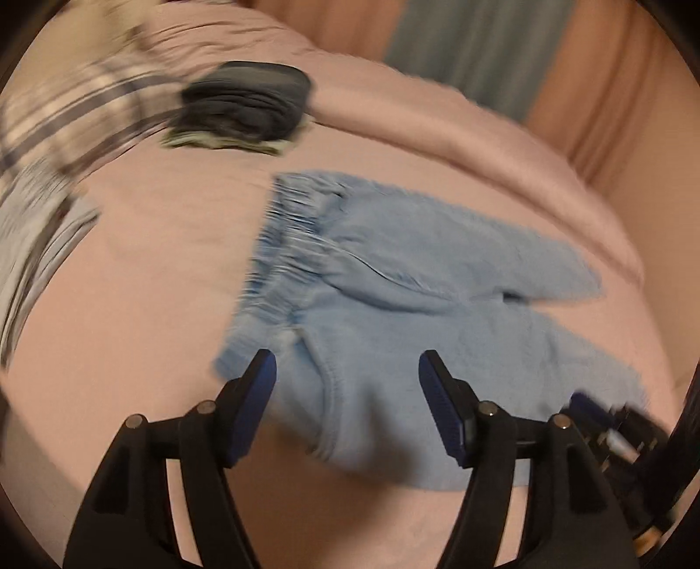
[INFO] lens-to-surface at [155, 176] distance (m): 0.279
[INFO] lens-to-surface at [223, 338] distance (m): 0.175
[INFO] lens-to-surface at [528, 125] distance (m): 0.977
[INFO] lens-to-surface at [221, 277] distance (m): 0.208
